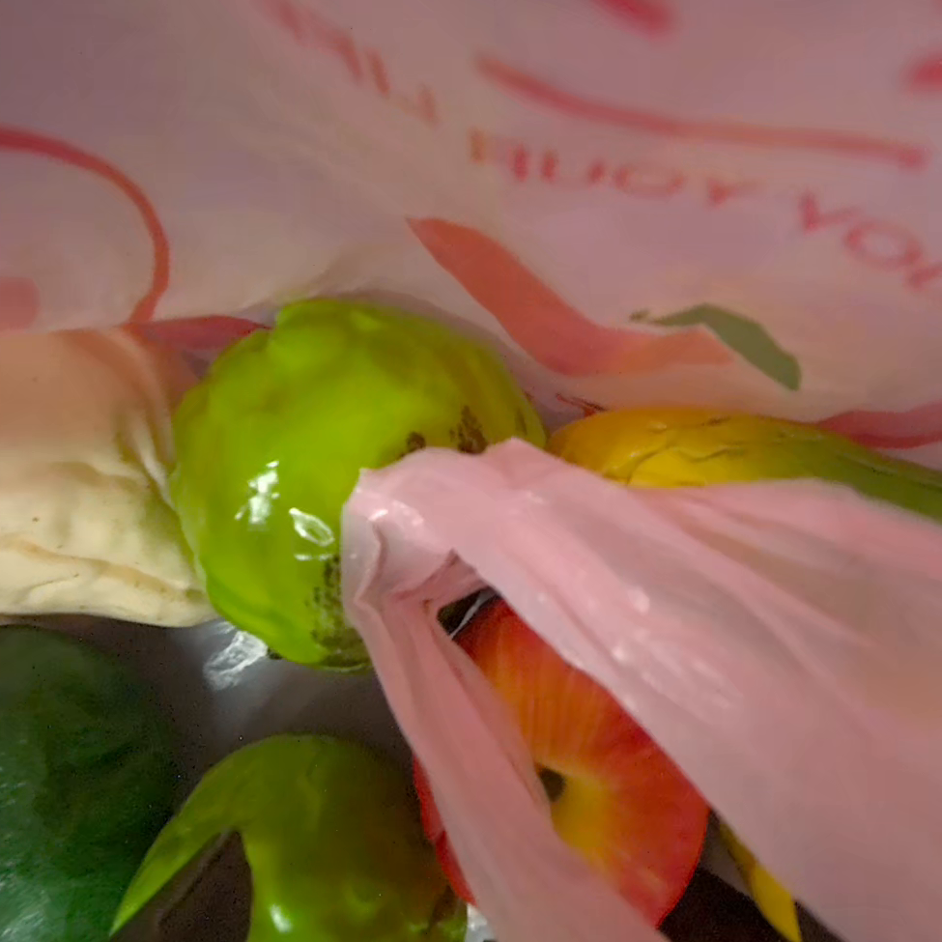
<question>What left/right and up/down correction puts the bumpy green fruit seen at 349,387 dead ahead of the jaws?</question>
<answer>Jog 2.8 centimetres left and 5.2 centimetres up.</answer>
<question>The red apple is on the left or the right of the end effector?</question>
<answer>Hmm, right.</answer>
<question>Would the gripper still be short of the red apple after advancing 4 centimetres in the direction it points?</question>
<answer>no</answer>
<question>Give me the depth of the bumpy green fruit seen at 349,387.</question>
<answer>Close to 11.5 centimetres.</answer>
